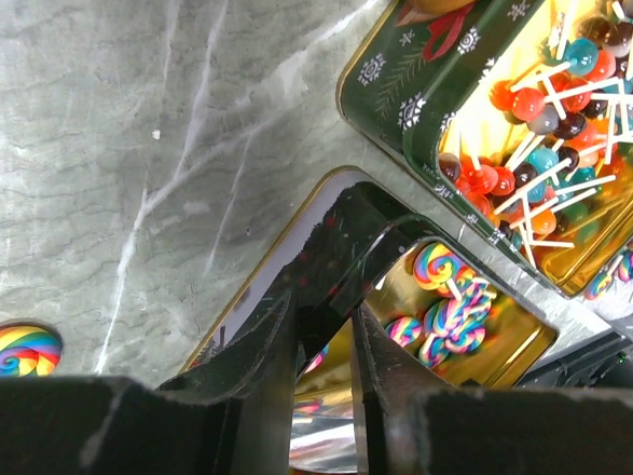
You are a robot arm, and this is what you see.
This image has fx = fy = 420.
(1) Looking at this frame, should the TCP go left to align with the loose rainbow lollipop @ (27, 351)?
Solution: yes
